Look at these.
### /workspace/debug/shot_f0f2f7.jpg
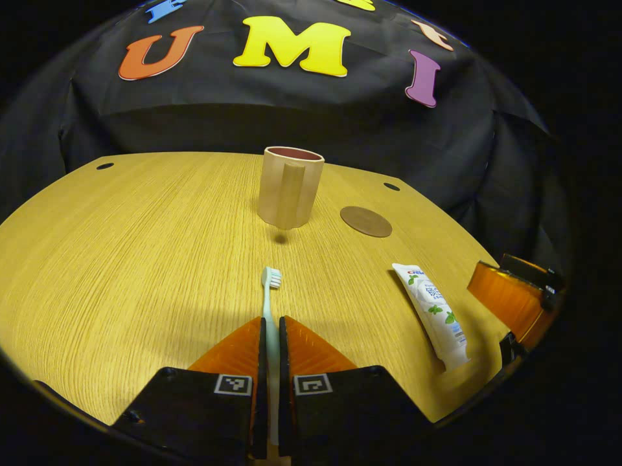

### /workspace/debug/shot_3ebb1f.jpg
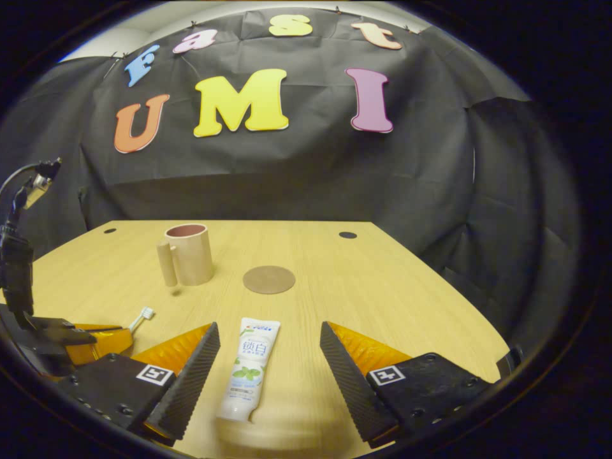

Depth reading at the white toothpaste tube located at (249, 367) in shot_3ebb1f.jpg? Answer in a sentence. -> I'd estimate 5.8 in.
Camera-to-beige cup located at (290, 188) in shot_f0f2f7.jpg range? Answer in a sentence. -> I'd say 7.3 in.
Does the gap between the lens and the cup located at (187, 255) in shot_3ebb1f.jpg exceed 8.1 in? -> Yes.
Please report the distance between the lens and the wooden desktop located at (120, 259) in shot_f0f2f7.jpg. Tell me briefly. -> 5.5 in or so.
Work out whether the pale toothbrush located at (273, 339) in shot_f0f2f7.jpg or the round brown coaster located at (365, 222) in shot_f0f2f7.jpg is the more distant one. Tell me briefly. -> Looks like the round brown coaster.
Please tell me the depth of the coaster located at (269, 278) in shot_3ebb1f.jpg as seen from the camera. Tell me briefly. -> Roughly 13.0 in from the viewpoint.
